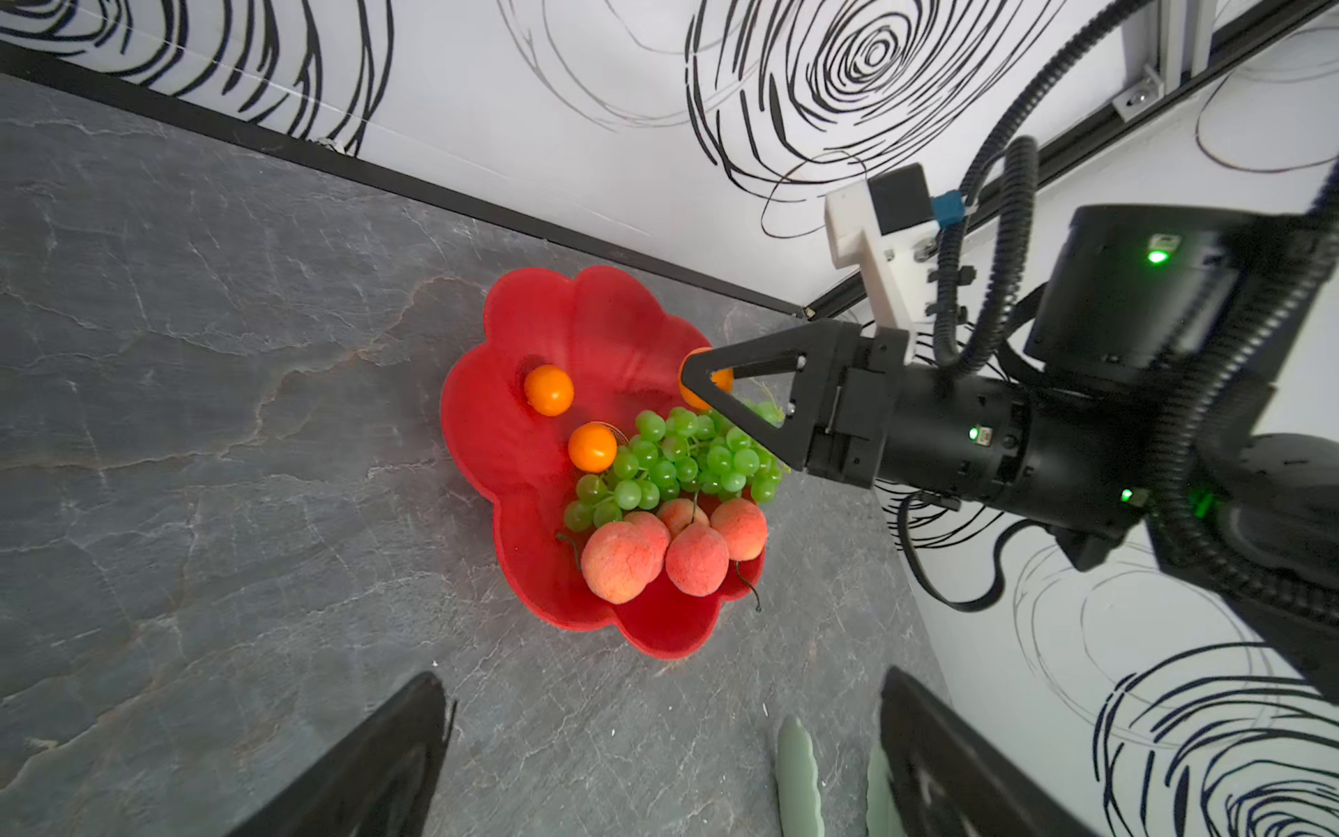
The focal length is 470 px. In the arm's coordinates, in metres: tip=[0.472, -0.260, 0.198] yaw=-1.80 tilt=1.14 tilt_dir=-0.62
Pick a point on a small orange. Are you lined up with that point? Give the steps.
Small orange: pixel (551, 393)
Where the gripper would land if lowered vertically: (399, 714)
Error right in the image ~ 0.041 m
Error up in the image ~ 0.170 m
Image right, in the arm's axes = (cos(yaw), sin(yaw)) = (cos(-1.80), sin(-1.80)) = (-0.227, -0.974)
Image up, in the arm's axes = (-sin(yaw), cos(yaw)) = (0.974, -0.227)
Move = error right * image right + error up * image up = 0.041 * (-0.227, -0.974) + 0.170 * (0.974, -0.227) = (0.156, -0.079) m
Target = tip + move = (0.472, -0.260) + (0.156, -0.079) = (0.628, -0.339) m
Length of the move = sqrt(0.156**2 + (-0.079)**2) = 0.175 m
Lined up (within 0.02 m)? 0.175 >= 0.02, so no
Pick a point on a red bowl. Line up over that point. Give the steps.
Red bowl: pixel (593, 326)
Where the gripper would land if lowered vertically: (399, 714)
Error right in the image ~ 0.067 m
Error up in the image ~ 0.240 m
Image right, in the arm's axes = (cos(yaw), sin(yaw)) = (cos(-1.80), sin(-1.80)) = (-0.227, -0.974)
Image up, in the arm's axes = (-sin(yaw), cos(yaw)) = (0.974, -0.227)
Move = error right * image right + error up * image up = 0.067 * (-0.227, -0.974) + 0.240 * (0.974, -0.227) = (0.219, -0.120) m
Target = tip + move = (0.472, -0.260) + (0.219, -0.120) = (0.691, -0.380) m
Length of the move = sqrt(0.219**2 + (-0.120)**2) = 0.250 m
Already lined up (within 0.02 m)? 0.250 >= 0.02, so no
